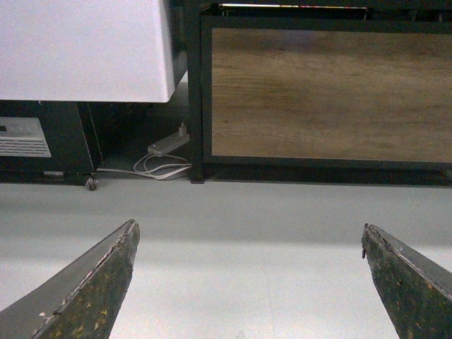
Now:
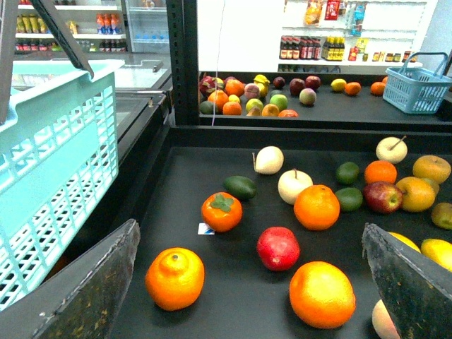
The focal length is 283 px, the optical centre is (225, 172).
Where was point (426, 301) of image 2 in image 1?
on the gripper
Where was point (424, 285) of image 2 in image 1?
on the gripper
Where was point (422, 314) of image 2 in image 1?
on the gripper
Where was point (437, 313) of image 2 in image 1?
on the gripper
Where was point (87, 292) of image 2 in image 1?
on the gripper
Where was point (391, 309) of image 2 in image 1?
on the gripper
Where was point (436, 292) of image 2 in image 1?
on the gripper
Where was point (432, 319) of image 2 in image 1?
on the gripper
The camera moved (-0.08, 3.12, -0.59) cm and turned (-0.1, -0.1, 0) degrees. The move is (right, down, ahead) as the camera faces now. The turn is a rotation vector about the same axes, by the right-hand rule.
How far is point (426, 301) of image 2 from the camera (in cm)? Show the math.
In image 1: it moves with the camera, so can't triangulate
Estimated depth ~ 7.1 cm
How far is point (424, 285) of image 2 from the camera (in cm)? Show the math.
In image 1: it moves with the camera, so can't triangulate
Estimated depth ~ 7.2 cm
